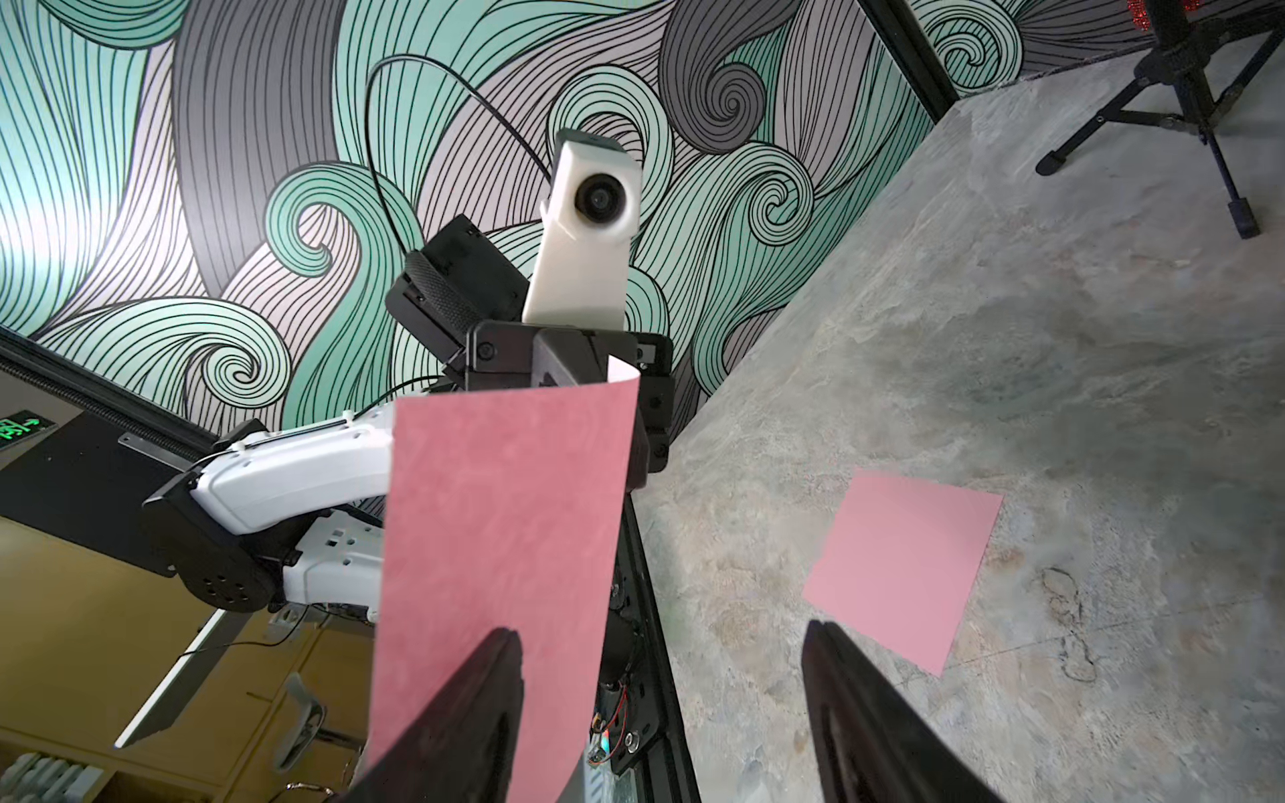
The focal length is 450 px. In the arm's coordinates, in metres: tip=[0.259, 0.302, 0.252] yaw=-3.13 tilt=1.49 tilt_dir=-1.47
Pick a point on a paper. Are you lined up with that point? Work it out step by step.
Paper: pixel (894, 573)
Going straight down, the gripper lands: below the picture
Offset right in the picture ≈ -0.024 m
Offset up in the picture ≈ 0.159 m
Picture right, in the arm's axes = (cos(yaw), sin(yaw)) = (cos(-3.13), sin(-3.13)) = (-1.000, -0.012)
Picture up, in the arm's axes = (-sin(yaw), cos(yaw)) = (0.012, -1.000)
Move = offset right * picture right + offset up * picture up = -0.024 * (-1.000, -0.012) + 0.159 * (0.012, -1.000) = (0.026, -0.159) m
Goal = tip + move = (0.259, 0.302) + (0.026, -0.159) = (0.285, 0.143) m
Distance to move = sqrt(0.026^2 + (-0.159)^2) = 0.161 m
Lined up (within 0.02 m)? 0.161 >= 0.02, so no
